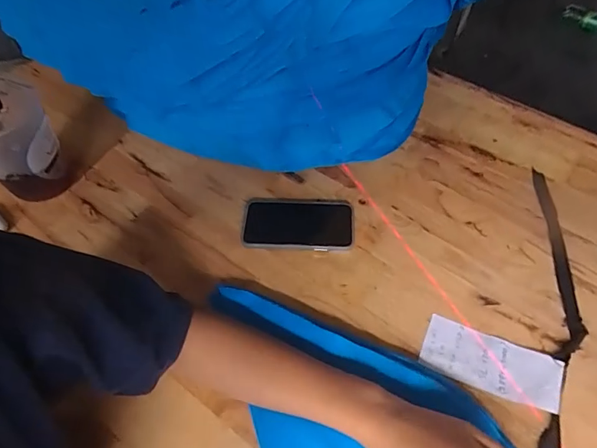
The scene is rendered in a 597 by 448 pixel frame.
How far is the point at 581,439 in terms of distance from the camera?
43.5cm

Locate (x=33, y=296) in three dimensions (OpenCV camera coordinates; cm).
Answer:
(-17.0, 4.7, 28.1)

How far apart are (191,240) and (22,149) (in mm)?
226

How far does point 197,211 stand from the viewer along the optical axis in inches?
23.33

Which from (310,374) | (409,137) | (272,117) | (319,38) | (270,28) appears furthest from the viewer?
(409,137)

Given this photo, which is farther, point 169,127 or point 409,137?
point 409,137

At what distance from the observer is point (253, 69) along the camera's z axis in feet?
1.689

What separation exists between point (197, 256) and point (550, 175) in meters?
0.509

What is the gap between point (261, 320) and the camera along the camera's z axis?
480 mm

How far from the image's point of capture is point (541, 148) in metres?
0.663

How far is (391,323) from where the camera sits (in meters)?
0.506

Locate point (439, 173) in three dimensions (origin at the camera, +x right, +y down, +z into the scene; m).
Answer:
(0.205, -0.074, 0.635)

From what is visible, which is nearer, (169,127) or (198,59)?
(198,59)

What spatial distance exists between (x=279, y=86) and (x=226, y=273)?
24.0cm

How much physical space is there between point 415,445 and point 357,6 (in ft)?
1.610

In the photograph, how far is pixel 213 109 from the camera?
55.3 cm

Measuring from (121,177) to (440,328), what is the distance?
479 millimetres

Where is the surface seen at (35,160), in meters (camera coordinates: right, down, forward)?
(-0.326, -0.079, 0.544)

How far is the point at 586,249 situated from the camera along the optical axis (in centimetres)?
56.2

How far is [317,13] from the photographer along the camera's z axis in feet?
1.639

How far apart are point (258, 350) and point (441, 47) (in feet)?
7.223

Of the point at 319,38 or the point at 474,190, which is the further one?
the point at 474,190

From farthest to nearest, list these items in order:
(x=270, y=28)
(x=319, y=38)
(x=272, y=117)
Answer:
(x=272, y=117), (x=319, y=38), (x=270, y=28)
